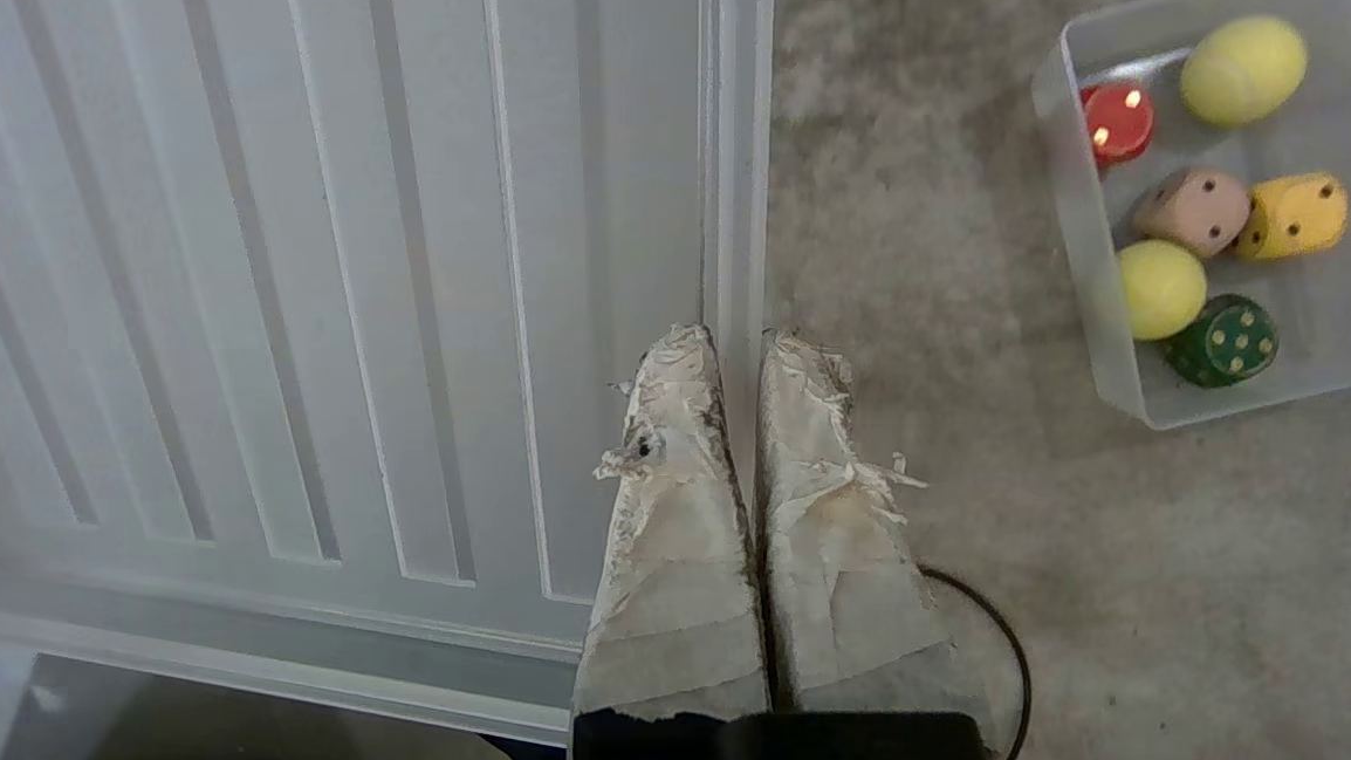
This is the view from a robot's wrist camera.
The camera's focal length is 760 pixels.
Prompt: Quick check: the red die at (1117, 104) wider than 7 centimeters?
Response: No.

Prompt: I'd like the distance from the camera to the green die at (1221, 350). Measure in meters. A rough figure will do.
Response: 0.49 meters.

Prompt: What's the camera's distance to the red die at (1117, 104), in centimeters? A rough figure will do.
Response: 49 centimeters.

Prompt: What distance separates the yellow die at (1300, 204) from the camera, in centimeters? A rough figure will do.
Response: 48 centimeters.

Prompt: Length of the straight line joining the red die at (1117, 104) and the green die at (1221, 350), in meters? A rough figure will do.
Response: 0.17 meters.

